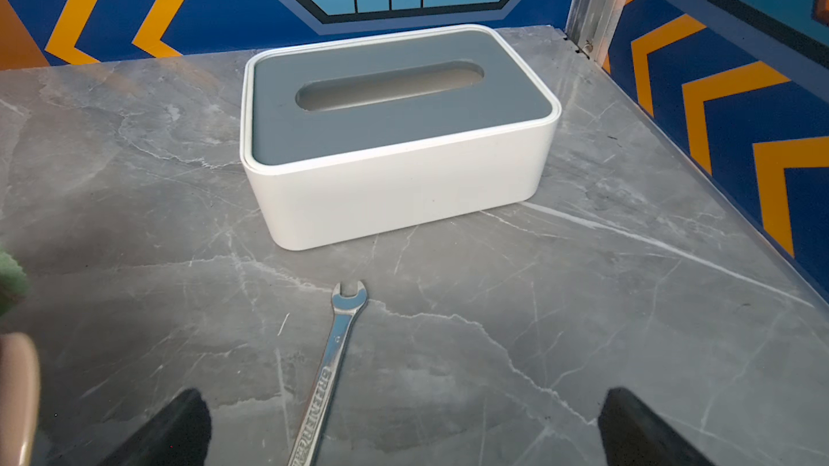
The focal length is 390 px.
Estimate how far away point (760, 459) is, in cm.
15.9
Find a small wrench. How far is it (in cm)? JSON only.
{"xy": [348, 306], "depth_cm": 20.1}
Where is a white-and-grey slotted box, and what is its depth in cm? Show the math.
Pixel: (397, 131)
Edges: (241, 159), (550, 91)
Size in the image = sqrt((550 - 241)^2 + (159 - 91)^2) = 316 px
Real size ≈ 17.8 cm
Depth = focal length * real size / size in the image = 390 * 17.8 / 316 = 22.0 cm
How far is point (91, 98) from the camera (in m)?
0.339
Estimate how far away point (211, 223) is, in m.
0.244
